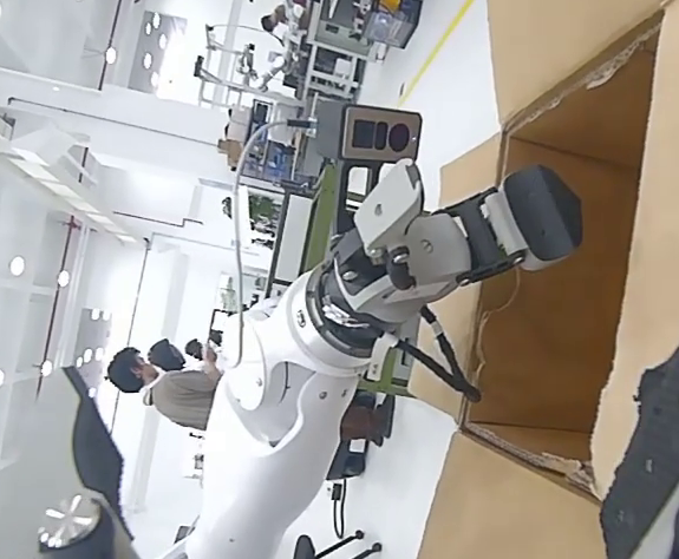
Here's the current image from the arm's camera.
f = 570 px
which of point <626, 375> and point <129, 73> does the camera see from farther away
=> point <129, 73>
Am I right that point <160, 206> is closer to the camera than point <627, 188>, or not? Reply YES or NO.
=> NO
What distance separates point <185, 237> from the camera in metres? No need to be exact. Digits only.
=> 6.9
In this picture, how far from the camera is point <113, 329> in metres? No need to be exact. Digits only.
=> 6.8
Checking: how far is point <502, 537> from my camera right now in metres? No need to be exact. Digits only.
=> 0.3
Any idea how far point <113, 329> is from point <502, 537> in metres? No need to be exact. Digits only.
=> 7.1
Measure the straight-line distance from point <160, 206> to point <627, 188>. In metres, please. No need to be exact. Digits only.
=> 7.0
